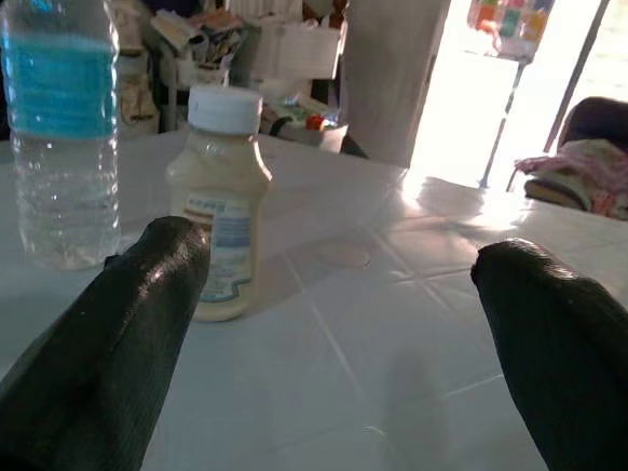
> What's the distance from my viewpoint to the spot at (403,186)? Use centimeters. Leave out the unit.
62.5
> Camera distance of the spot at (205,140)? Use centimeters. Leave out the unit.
22.2
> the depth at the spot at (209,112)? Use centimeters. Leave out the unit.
21.8
